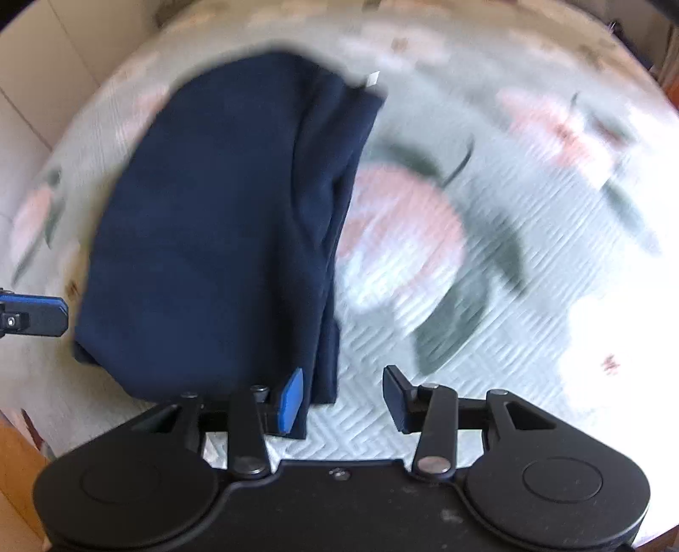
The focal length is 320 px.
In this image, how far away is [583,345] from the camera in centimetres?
26.3

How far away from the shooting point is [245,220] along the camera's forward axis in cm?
24.3

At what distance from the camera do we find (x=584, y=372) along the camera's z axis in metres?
0.253

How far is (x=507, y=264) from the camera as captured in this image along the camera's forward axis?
11.70 inches

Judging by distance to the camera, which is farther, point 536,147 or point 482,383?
point 536,147

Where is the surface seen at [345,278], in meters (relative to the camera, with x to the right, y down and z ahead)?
(0.000, -0.016, 0.292)

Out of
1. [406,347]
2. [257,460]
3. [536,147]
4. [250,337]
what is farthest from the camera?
[536,147]

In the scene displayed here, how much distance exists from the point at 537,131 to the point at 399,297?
14.61 inches

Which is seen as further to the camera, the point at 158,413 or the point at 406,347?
the point at 406,347

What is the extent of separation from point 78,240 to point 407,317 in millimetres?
452

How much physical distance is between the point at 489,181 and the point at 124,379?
42.0 centimetres

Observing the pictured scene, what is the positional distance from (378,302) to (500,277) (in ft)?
0.419

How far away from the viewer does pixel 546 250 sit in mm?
302

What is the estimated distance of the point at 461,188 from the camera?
0.332 m

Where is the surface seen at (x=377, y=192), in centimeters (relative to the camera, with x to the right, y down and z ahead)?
(3.4, -11.0, 32.8)

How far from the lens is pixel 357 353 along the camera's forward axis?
27.0 cm

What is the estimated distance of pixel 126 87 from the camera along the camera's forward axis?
1.719ft
